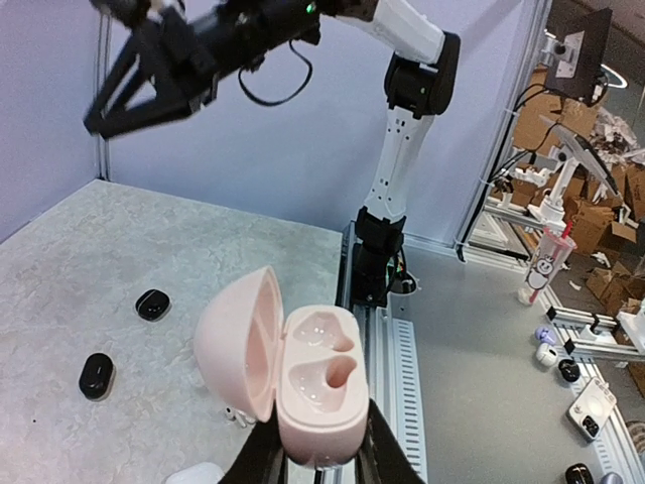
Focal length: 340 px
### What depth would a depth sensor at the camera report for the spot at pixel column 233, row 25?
Looks like 0.216 m.

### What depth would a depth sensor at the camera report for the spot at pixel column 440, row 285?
Looks like 0.704 m.

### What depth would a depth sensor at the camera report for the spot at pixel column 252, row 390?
Looks like 0.067 m.

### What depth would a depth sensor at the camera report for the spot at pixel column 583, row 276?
Looks like 2.682 m.

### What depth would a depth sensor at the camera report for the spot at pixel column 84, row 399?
Looks like 0.327 m.

